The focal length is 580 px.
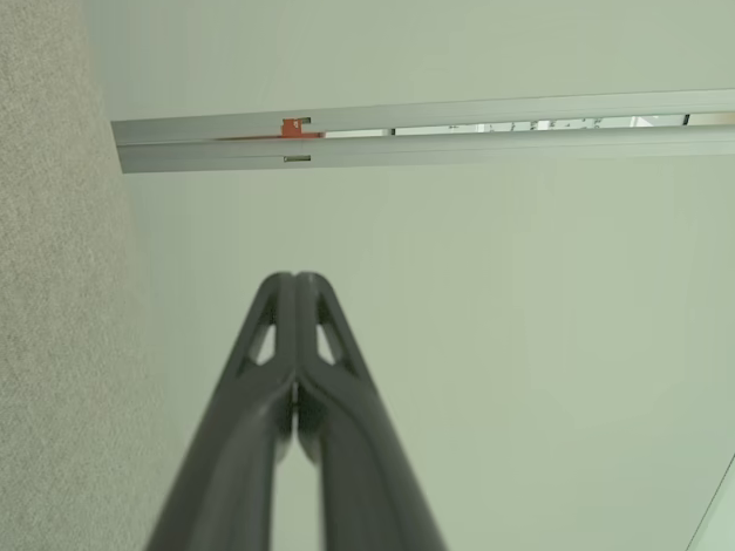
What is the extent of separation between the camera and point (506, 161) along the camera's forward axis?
0.749 m

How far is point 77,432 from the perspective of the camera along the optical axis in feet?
1.007

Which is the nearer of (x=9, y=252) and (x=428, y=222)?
(x=9, y=252)

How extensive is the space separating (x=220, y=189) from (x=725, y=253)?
68.2 cm

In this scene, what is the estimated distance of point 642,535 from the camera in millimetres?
1156

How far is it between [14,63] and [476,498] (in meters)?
1.022

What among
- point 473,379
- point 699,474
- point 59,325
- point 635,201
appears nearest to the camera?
point 59,325

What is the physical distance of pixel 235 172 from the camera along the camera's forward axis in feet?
2.424

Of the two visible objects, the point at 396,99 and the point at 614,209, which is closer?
the point at 396,99

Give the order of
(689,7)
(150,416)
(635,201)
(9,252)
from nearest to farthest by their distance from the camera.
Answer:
1. (9,252)
2. (150,416)
3. (689,7)
4. (635,201)

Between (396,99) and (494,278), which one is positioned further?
(494,278)

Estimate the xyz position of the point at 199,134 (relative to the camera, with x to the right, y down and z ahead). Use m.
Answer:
(-0.211, -0.184, 0.708)

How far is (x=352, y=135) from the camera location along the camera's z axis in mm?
723

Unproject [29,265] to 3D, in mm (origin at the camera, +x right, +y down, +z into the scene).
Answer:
(-164, -5, 260)

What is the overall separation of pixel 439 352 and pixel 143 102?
1.809 feet

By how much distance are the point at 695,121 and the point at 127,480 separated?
0.742 meters

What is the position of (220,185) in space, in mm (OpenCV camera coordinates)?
(-193, -123, 746)

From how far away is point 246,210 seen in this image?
0.767m

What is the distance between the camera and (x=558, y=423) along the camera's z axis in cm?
99.0

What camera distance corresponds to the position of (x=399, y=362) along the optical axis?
906 mm

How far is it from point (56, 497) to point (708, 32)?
79.0 cm

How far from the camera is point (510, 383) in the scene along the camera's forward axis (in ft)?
3.079

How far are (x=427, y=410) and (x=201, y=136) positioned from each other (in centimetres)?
55.5
